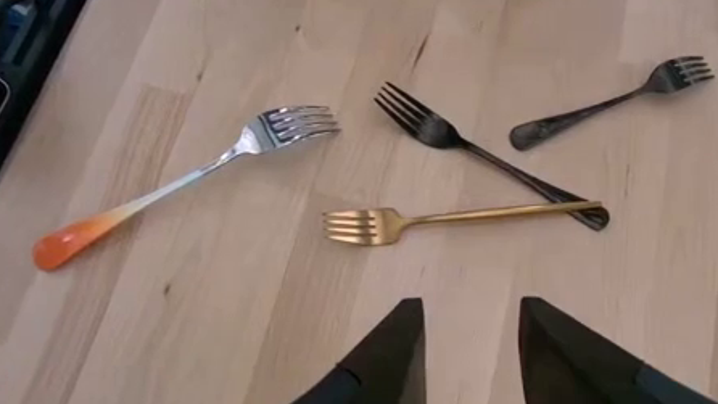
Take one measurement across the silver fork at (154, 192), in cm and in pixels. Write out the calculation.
True size ≈ 19.7 cm
Edges: (35, 251), (327, 108)
Size in pixels = √((327 − 35)² + (251 − 108)²) = 325 px
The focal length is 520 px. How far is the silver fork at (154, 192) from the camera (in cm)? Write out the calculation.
Depth = focal length × true size ÷ size in pixels = 520 × 19.7 ÷ 325 = 31.5 cm
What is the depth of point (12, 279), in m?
0.31
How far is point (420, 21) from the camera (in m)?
0.38
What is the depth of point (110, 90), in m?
0.34
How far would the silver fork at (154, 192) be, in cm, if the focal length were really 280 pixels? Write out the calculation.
Depth = focal length × true size ÷ size in pixels = 280 × 19.7 ÷ 325 = 17.0 cm
